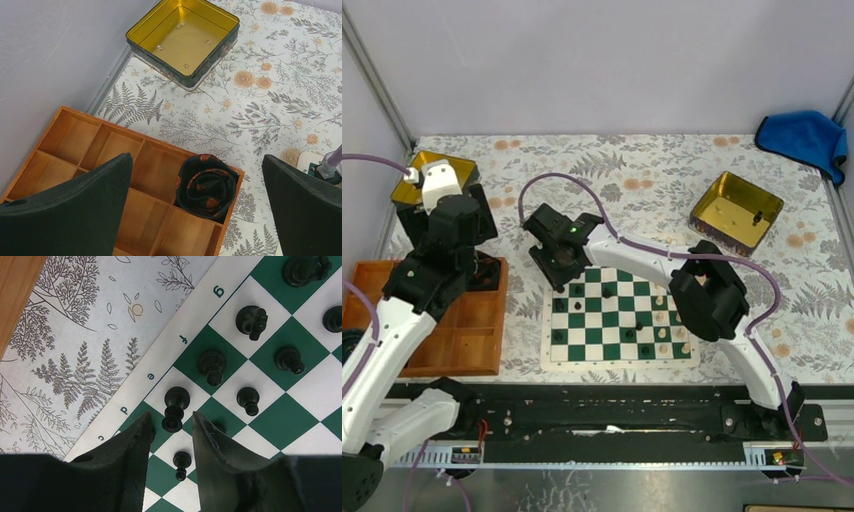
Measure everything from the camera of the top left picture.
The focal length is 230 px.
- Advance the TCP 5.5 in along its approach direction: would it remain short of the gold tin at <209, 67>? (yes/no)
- Yes
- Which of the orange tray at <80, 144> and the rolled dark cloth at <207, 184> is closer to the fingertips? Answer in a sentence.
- The rolled dark cloth sits closer.
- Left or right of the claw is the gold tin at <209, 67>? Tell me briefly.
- Right, that's it.
